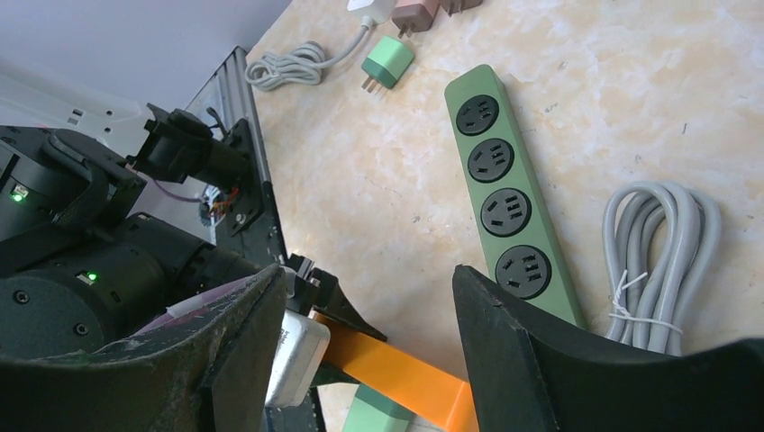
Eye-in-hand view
Please estimate the real-world length of the small green plug, taking its longest visible dimension. In centimeters, please. A rough figure will do. Use a full sentence. -> The actual length of the small green plug is close to 6 cm.
What gripper opening do I need for the small green plug, in centimeters? A rough figure will do. Use a full sentence. -> Side to side, the width of the small green plug is about 4 cm.
Need to know the nearer one: the green power strip or the small green plug. Use a full sentence. -> For the green power strip versus the small green plug, closer to the camera is the green power strip.
